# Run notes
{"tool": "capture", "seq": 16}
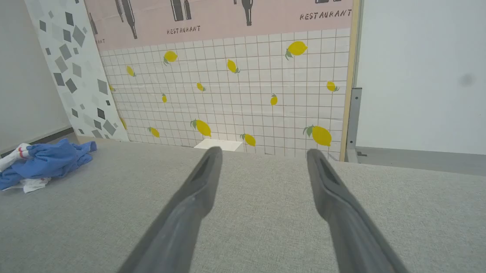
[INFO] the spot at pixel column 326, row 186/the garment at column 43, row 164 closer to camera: the spot at pixel column 326, row 186
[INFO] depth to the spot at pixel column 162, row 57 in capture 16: 1037 millimeters
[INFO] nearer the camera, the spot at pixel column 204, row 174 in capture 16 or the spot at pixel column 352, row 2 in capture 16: the spot at pixel column 204, row 174 in capture 16
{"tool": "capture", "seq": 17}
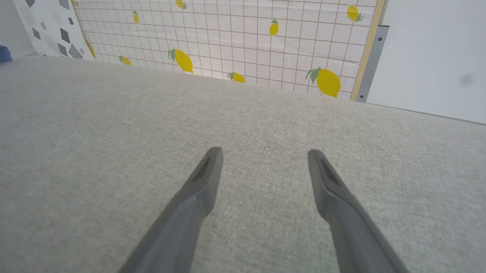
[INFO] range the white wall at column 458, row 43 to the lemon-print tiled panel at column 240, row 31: 702 millimeters
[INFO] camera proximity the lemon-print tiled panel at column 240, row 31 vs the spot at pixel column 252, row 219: the spot at pixel column 252, row 219
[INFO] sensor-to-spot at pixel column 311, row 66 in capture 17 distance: 694 millimeters
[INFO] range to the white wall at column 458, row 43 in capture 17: 609 millimeters
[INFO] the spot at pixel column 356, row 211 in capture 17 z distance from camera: 69 millimeters
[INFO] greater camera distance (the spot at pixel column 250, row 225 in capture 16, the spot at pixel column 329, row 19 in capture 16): the spot at pixel column 329, row 19 in capture 16
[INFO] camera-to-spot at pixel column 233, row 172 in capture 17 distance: 145 millimeters
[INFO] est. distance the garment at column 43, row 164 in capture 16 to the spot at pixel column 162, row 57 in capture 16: 752 millimeters
